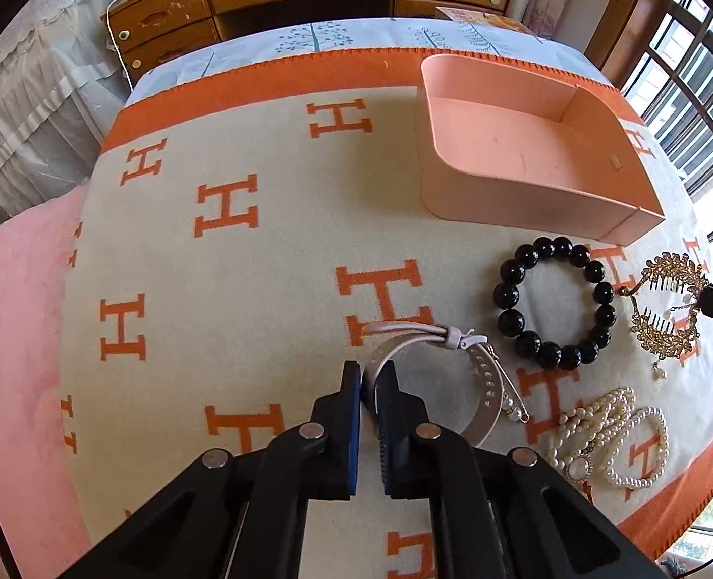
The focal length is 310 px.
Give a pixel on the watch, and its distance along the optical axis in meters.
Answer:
(430,354), 0.158 meters

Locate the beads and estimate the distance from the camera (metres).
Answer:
(556, 304), 0.164 metres

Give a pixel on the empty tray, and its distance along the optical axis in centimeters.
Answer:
[515,137], 20.6 centimeters

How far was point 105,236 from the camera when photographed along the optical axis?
0.187 m

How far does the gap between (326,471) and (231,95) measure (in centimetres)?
29.9

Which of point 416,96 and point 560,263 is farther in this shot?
point 416,96

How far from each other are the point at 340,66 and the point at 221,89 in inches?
4.63

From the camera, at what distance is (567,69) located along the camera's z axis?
261mm

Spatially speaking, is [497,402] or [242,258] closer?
[497,402]

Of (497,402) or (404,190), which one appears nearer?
(497,402)

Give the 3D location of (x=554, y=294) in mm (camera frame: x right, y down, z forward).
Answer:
(124, 3, 166)

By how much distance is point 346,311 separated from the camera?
166 mm

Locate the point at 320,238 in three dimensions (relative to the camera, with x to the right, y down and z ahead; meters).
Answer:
(-0.021, -0.030, 0.180)

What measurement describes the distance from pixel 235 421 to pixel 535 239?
0.213m

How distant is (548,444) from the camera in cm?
13.8

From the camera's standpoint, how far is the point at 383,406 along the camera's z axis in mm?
89

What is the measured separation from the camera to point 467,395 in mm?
151

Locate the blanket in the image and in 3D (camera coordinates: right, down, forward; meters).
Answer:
(263, 279), at (-0.053, -0.006, 0.173)

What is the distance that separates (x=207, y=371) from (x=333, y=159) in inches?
6.21

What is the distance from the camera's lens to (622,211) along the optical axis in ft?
0.454

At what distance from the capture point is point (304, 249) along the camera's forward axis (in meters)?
0.178
